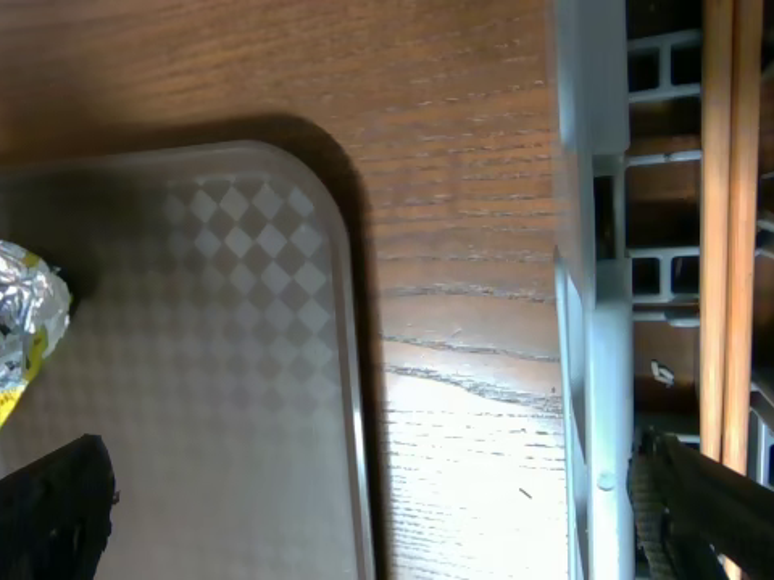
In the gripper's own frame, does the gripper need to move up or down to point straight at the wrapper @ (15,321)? Down.
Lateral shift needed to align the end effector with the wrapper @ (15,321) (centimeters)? Left by 18.6 cm.
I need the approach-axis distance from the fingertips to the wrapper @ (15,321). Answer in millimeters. Around 173 mm.
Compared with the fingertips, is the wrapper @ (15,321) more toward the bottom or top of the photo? Top.
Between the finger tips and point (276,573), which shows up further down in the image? Point (276,573).
